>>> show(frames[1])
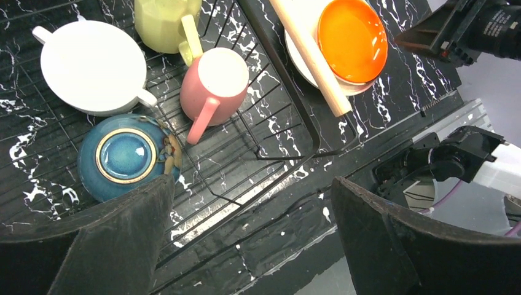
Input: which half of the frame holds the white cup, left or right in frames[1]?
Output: left
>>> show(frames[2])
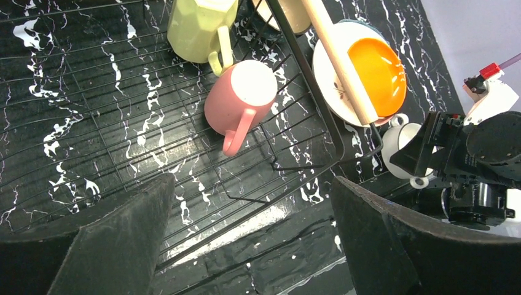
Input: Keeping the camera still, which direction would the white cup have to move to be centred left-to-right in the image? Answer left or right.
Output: left
